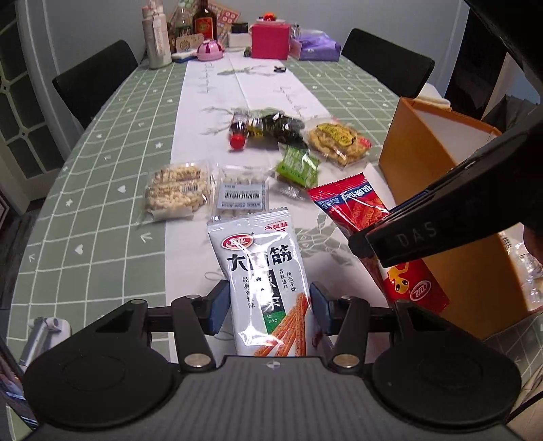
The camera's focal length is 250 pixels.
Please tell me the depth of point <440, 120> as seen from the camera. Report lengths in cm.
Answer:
28.2 centimeters.
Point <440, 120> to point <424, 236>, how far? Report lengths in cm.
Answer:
32.0 centimeters.
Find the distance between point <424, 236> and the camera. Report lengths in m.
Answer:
0.075 meters.
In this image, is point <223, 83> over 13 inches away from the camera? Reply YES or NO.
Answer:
YES.
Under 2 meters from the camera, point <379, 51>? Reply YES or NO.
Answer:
YES.
